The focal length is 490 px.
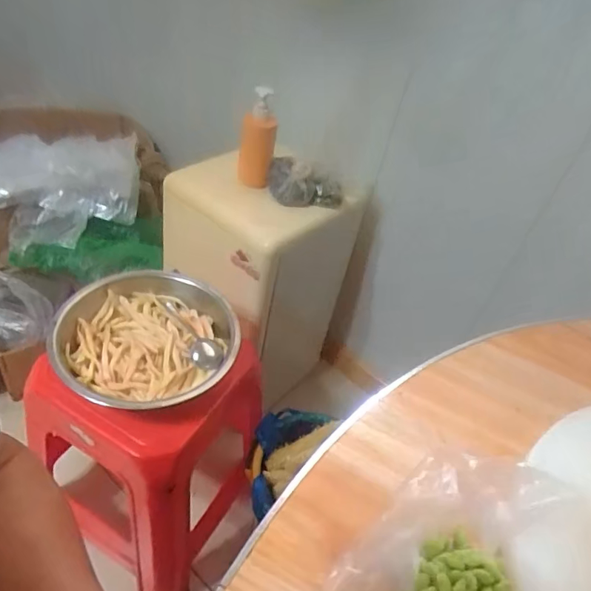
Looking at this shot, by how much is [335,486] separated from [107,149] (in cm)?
115.8

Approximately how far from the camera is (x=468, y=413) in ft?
1.646

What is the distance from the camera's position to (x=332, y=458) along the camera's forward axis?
44.3 cm

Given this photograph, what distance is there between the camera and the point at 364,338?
4.595 ft

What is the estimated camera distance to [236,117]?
0.966 meters

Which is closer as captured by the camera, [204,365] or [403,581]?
[403,581]

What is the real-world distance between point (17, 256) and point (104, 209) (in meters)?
0.239

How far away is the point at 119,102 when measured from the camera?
55.10 inches

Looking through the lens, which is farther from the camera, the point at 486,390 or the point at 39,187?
the point at 39,187

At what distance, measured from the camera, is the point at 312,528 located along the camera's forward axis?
398mm

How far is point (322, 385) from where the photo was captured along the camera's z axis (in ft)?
4.709

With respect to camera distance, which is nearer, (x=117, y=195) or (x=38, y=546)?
(x=38, y=546)

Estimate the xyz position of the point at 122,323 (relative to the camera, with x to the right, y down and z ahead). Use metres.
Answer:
(-0.278, 0.045, 0.789)

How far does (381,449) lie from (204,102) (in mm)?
869

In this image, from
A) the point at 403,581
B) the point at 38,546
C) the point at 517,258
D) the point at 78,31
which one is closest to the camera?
the point at 38,546

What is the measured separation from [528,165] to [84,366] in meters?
0.773

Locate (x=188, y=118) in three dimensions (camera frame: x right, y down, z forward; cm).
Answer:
(-25.4, -41.9, 116.3)

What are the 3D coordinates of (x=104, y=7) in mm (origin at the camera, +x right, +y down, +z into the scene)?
(-408, -615, 1049)

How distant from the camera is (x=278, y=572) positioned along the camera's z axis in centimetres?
37.2

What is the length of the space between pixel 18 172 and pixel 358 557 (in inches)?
45.81

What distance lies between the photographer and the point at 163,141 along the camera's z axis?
134.5 centimetres

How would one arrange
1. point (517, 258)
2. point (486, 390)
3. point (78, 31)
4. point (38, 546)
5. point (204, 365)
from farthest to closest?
point (78, 31) > point (517, 258) > point (204, 365) > point (486, 390) > point (38, 546)

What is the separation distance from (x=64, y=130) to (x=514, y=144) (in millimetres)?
1199
